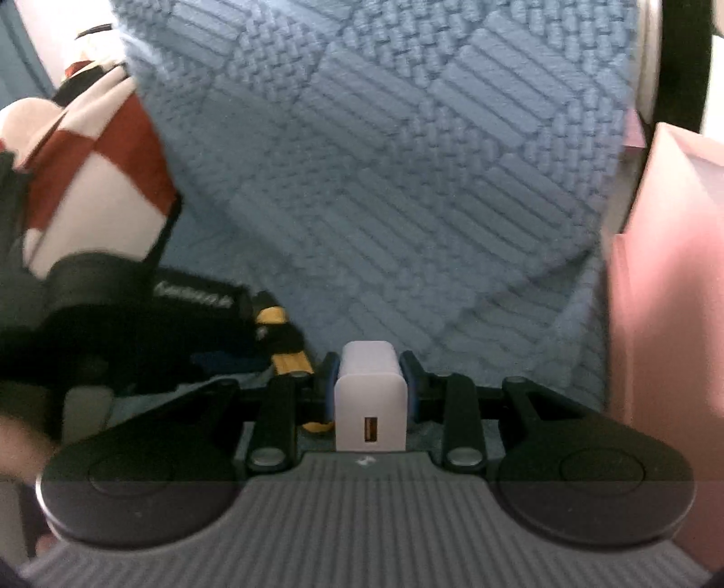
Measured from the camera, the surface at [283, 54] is 18 cm away.
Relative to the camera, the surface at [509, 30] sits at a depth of 12 cm.
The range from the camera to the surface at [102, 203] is 23 cm.
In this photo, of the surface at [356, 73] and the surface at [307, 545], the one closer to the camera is the surface at [307, 545].
